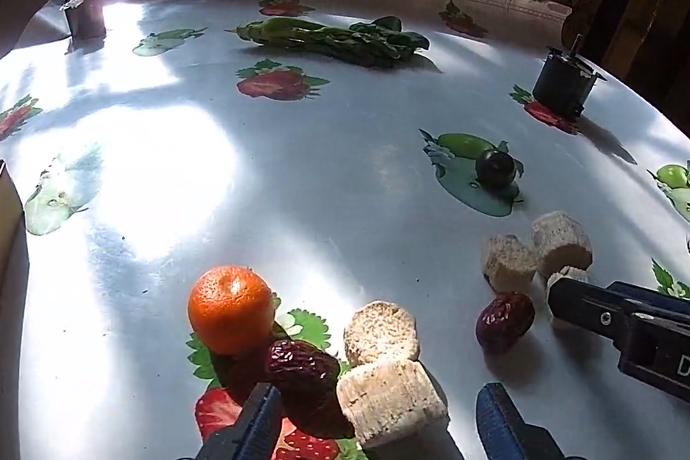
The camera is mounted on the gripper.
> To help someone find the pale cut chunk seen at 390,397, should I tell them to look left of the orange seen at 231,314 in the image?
No.
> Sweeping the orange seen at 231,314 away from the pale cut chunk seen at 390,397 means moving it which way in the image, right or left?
Left.
